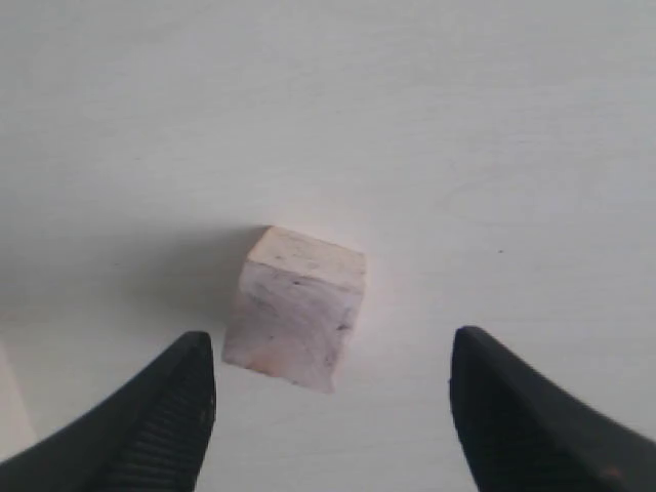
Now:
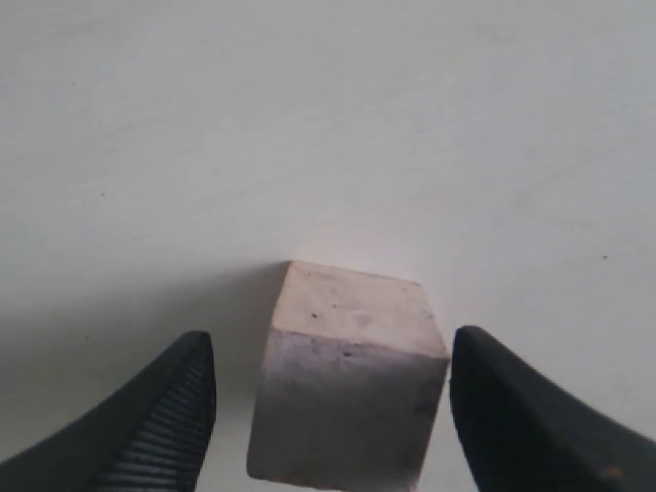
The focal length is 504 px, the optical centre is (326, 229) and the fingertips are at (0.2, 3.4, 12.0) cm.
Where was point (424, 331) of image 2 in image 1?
[354, 279]
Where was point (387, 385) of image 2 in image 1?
[319, 305]
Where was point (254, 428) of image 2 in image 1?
[229, 329]
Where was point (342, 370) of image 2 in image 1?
[292, 293]
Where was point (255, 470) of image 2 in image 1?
[227, 358]
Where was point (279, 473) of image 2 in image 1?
[243, 361]
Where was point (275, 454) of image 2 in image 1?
[241, 348]
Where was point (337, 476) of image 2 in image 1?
[282, 367]
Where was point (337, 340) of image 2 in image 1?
[290, 272]
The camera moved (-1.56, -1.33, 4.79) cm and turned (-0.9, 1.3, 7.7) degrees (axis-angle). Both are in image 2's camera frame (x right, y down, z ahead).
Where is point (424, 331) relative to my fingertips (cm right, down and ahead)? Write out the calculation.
Match in image 1: (354, 279)
Lens distortion: small
Without the rotation = (354, 279) rotated by (0.9, -1.3, -7.7) degrees = (348, 268)
Disparity in x = 348 − 424 = -76 px
Pixels from centre = 348 − 326 = 22 px
Depth = (focal length × move right − pixels from centre × move ahead) ÷ disparity = (504 × (-1.56) − 22 × 4.79) ÷ (-76) = (-786.24 − 105.38) ÷ (-76) = -891.62 ÷ (-76) = 11.7 cm
Right of the camera = (x − centre x) × depth ÷ focal length = (424 − 326) × 11.7 ÷ 504 = 2.3 cm
Down from the camera = (y − centre y) × depth ÷ focal length = (331 − 229) × 11.7 ÷ 504 = 2.4 cm
Offset = (right, down, depth) − fingertips = (2.3, 2.4, 11.7) − (0.2, 3.4, 12.0) = (2.1, -1.0, -0.3) cm
Is that point where the fingertips would close? maybe
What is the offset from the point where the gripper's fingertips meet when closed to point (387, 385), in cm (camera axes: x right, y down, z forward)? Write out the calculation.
Match in image 1: (319, 305)
Lens distortion: small
Without the rotation = (319, 305) rotated by (0.9, -1.3, -7.7) degrees = (317, 298)
Disparity in y = 298 − 385 = -87 px
Pixels from centre = 298 − 229 = 69 px
Depth = (focal length × move down − pixels from centre × move ahead) ÷ disparity = (504 × (-1.33) − 69 × 4.79) ÷ (-87) = (-670.32 − 330.51) ÷ (-87) = -1000.83 ÷ (-87) = 11.5 cm
Right of the camera = (x − centre x) × depth ÷ focal length = (387 − 326) × 11.5 ÷ 504 = 1.4 cm
Down from the camera = (y − centre y) × depth ÷ focal length = (385 − 229) × 11.5 ÷ 504 = 3.6 cm
Offset = (right, down, depth) − fingertips = (1.4, 3.6, 11.5) − (0.2, 3.4, 12.0) = (1.2, 0.2, -0.5) cm
Is that point where the fingertips would close? yes
